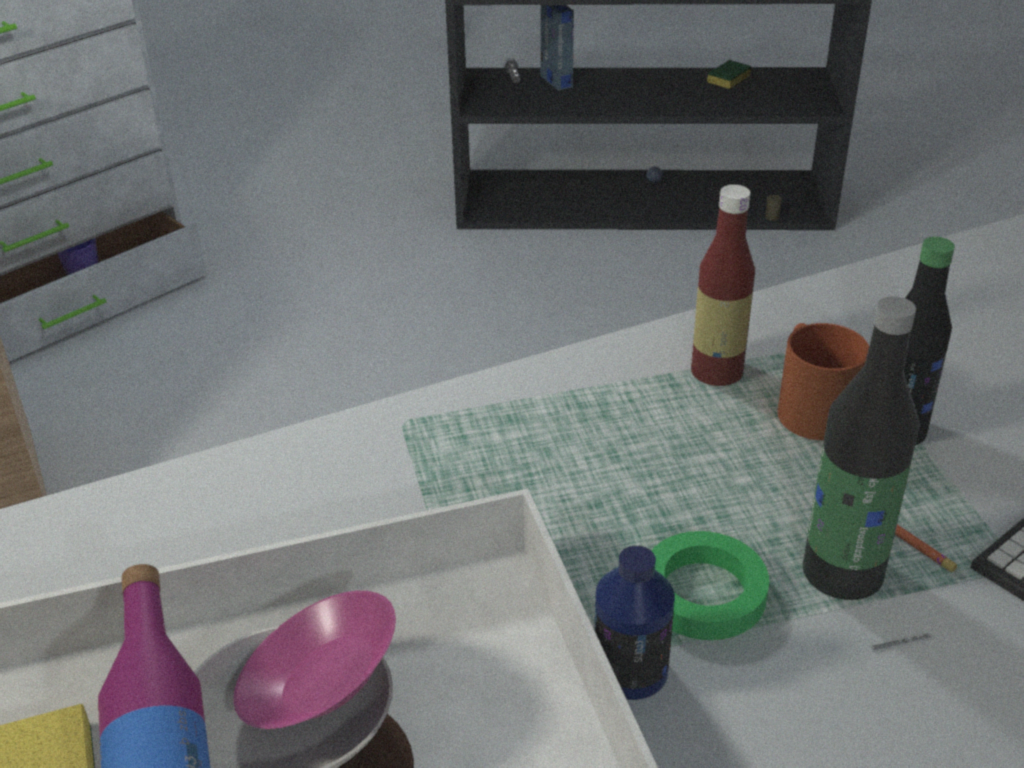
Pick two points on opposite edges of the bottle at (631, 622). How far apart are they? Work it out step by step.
Real size: about 6.3 cm
Edge pixels: (595, 621), (672, 624)
Size in the image = sqrt((672 - 595)^2 + (624 - 621)^2) = 77 px
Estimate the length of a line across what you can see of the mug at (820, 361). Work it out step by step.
Real size: about 12.4 cm
Edge pixels: (785, 427), (840, 325)
Size in the image = sqrt((840 - 785)^2 + (427 - 325)^2) = 116 px
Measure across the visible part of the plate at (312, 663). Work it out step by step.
Real size: about 14.7 cm
Edge pixels: (240, 718), (391, 605)
Size in the image = sqrt((391 - 240)^2 + (718 - 605)^2) = 189 px
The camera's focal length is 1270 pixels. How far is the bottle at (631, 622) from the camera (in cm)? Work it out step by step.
Depth = focal length * real size / size in the image = 1270 * 6.3 / 77 = 103.9 cm
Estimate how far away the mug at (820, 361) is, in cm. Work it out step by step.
Depth = focal length * real size / size in the image = 1270 * 12.4 / 116 = 135.8 cm
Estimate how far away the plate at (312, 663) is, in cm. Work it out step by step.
Depth = focal length * real size / size in the image = 1270 * 14.7 / 189 = 98.8 cm
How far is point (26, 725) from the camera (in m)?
1.036
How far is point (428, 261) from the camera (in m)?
2.879
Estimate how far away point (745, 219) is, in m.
1.324
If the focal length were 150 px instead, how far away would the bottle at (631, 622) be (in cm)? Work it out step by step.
Depth = focal length * real size / size in the image = 150 * 6.3 / 77 = 12.3 cm
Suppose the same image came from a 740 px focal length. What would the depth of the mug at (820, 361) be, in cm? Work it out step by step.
Depth = focal length * real size / size in the image = 740 * 12.4 / 116 = 79.1 cm
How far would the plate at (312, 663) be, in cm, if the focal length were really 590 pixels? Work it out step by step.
Depth = focal length * real size / size in the image = 590 * 14.7 / 189 = 45.9 cm
